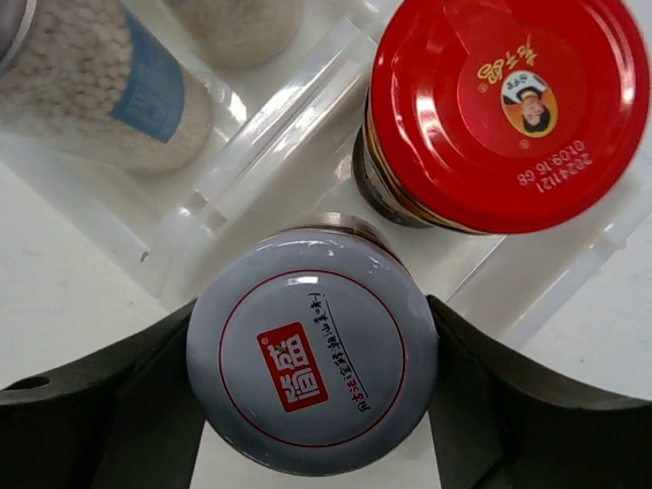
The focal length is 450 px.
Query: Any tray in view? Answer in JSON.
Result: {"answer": true}
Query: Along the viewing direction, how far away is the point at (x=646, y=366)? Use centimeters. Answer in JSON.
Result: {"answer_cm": 24.1}
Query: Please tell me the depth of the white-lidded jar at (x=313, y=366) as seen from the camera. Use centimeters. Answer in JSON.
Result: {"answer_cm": 10.1}
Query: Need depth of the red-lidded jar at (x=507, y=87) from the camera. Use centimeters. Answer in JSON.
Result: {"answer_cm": 10.2}
